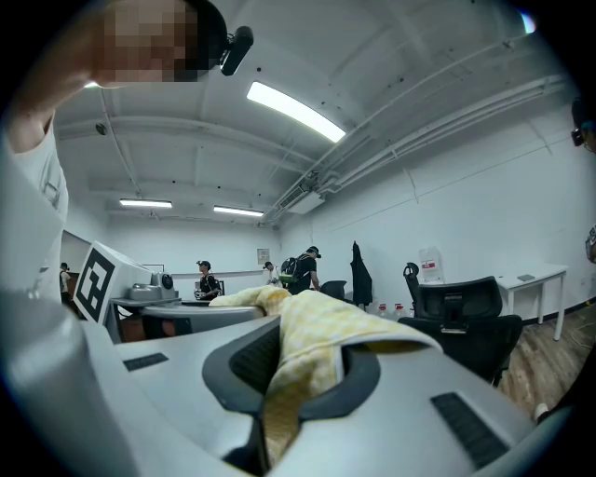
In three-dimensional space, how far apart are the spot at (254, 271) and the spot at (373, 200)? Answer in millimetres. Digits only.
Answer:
3627
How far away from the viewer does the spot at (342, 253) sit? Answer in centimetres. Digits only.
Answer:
280.2
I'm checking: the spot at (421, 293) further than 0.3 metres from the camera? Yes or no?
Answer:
yes
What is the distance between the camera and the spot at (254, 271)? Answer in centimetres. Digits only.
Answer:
409.2
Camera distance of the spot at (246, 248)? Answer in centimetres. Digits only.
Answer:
409.4
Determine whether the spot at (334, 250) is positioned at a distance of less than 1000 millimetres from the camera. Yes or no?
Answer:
no
